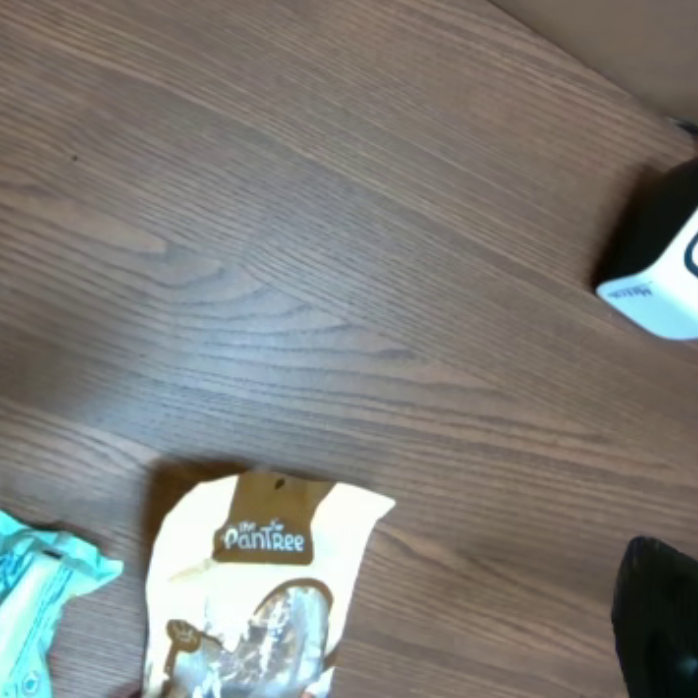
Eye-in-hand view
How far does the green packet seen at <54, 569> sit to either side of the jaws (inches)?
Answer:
Left: 4.6 inches
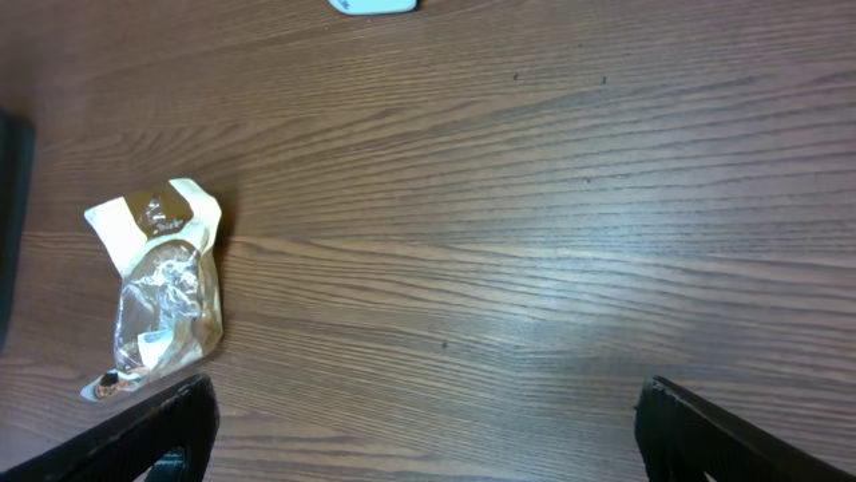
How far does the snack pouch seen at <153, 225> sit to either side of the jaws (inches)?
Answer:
Left: 10.7 inches
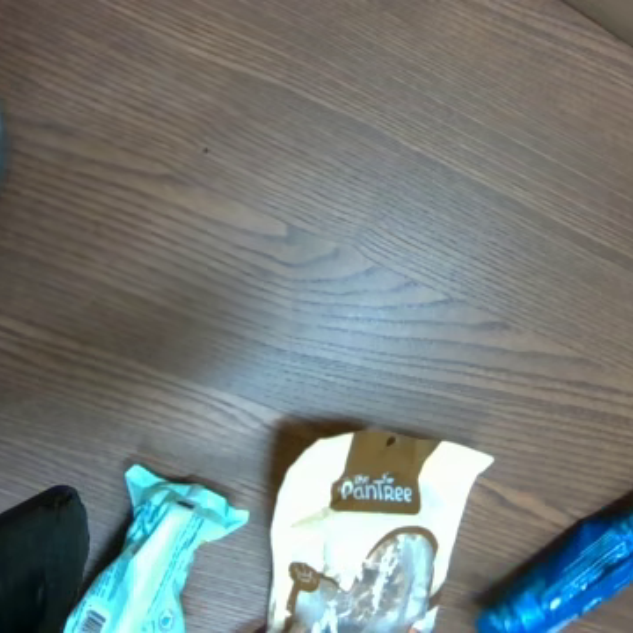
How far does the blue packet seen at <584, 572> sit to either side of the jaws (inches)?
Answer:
Right: 6.3 inches
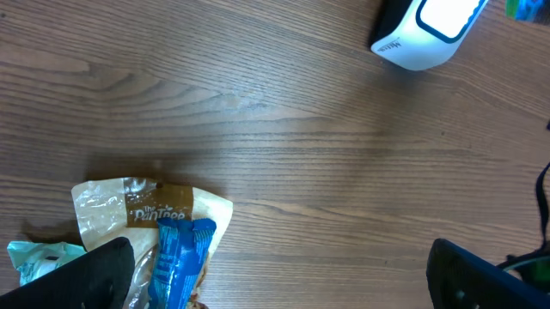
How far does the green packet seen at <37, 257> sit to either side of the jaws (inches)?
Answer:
Left: 8.8 inches
